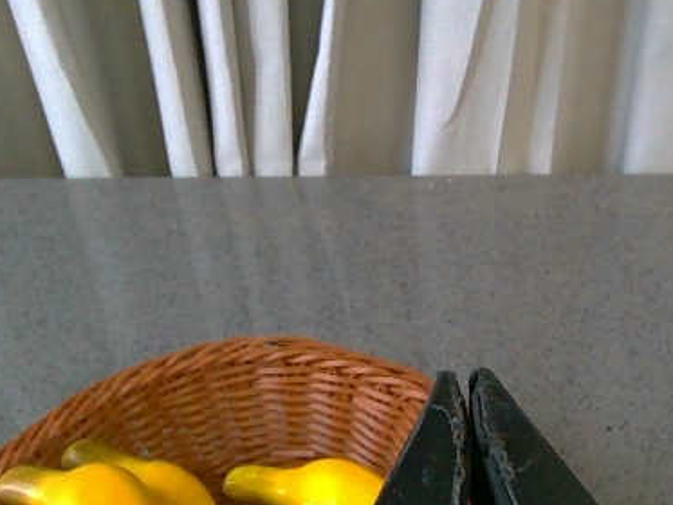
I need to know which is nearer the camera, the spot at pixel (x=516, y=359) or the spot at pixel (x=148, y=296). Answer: spot at pixel (x=516, y=359)
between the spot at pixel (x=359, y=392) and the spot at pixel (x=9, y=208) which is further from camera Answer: spot at pixel (x=9, y=208)
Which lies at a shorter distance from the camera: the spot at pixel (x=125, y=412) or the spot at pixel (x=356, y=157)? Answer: spot at pixel (x=125, y=412)
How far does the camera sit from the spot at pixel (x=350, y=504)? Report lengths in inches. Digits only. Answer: 12.1
